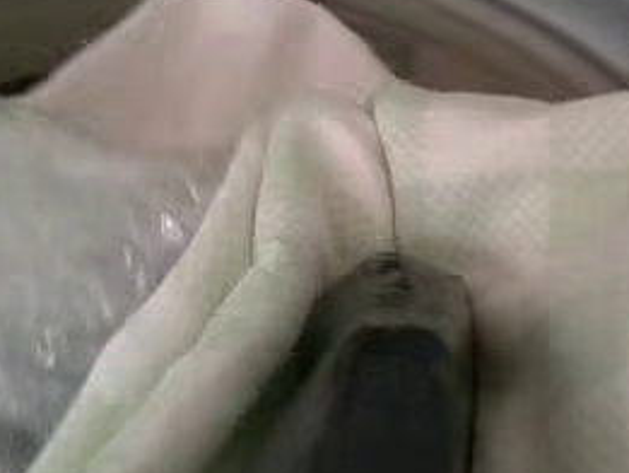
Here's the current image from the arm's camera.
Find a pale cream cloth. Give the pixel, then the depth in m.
column 574, row 430, 0.071 meters
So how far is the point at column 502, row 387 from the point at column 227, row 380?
0.022 meters.
